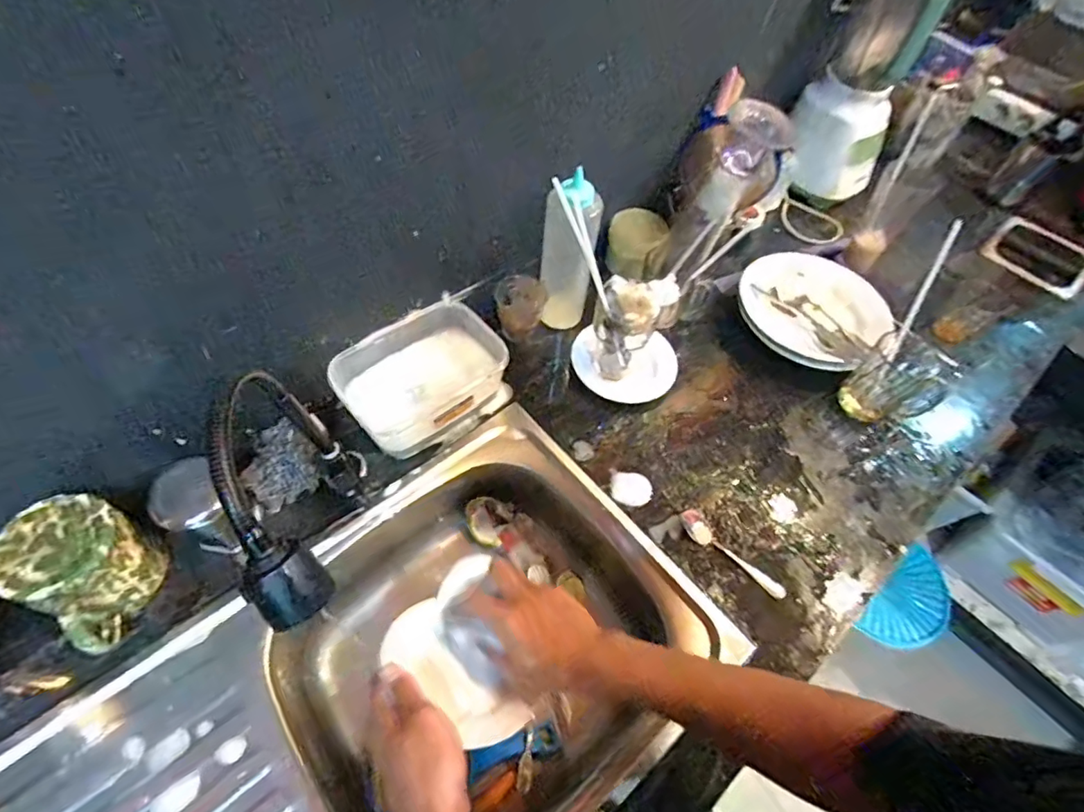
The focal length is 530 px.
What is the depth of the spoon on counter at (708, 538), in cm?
61.6
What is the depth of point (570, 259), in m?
0.694
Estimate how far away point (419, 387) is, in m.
0.637
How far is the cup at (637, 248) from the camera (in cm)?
84.5
